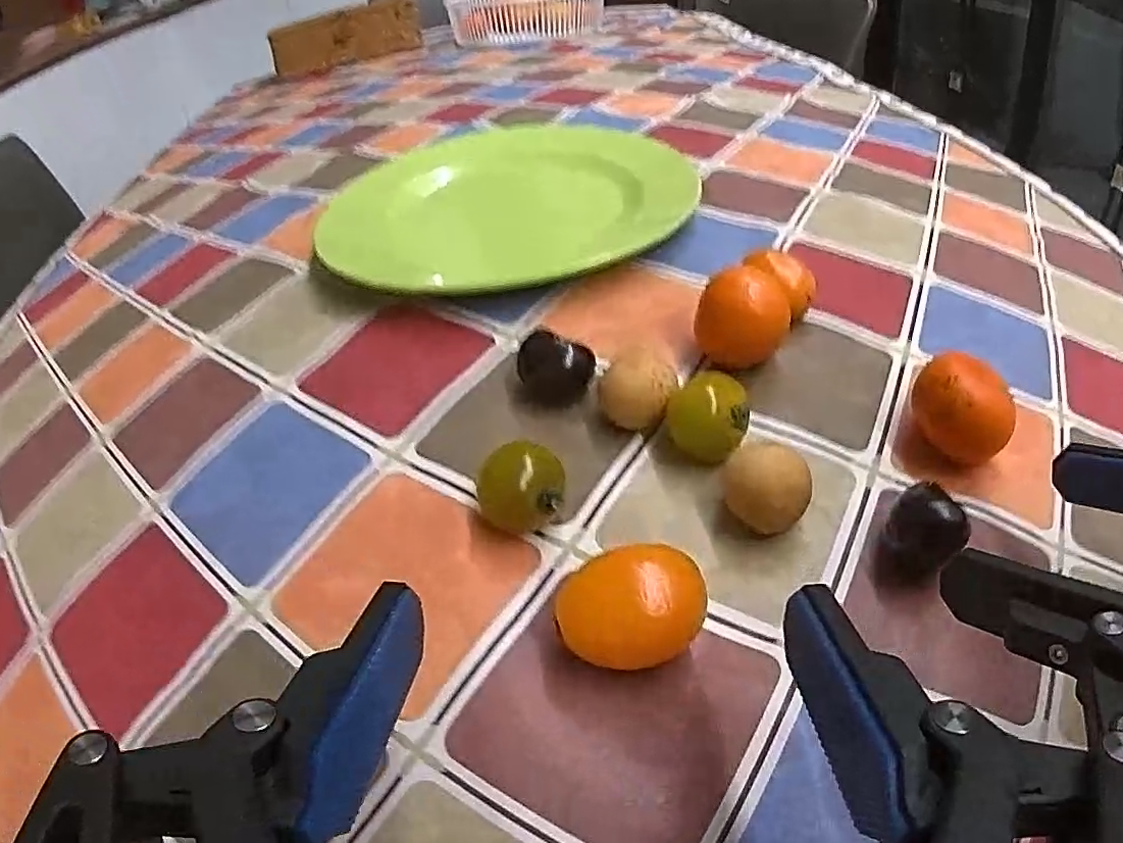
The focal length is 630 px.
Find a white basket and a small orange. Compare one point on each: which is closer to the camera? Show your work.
White basket: at (526, 7), depth ≈ 77.2 cm
Small orange: at (630, 604), depth ≈ 14.4 cm
Depths: 14.4 < 77.2
Closer to the camera: small orange
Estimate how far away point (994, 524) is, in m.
0.181
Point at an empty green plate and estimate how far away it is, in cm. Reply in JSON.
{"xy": [507, 206], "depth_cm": 34.6}
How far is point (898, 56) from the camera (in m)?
1.570
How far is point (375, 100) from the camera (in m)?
0.604
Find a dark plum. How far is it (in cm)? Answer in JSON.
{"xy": [924, 528], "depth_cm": 16.0}
